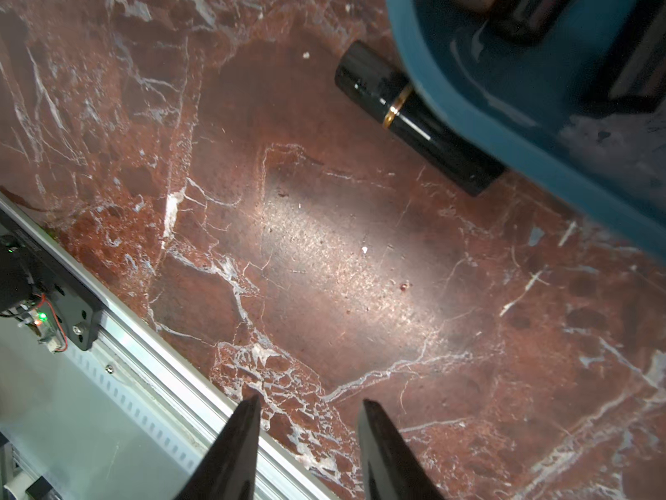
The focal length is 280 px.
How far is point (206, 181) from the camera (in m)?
0.185
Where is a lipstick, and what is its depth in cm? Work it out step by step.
Location: (414, 116)
Opposite edges: (342, 56), (491, 183)
Size in the image = √((491 - 342)² + (183 - 56)²) = 196 px
True size ≈ 7.9 cm
Distance = focal length × true size / size in the image = 280 × 7.9 / 196 = 11.3 cm
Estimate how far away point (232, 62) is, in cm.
15.5
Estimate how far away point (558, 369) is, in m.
0.141
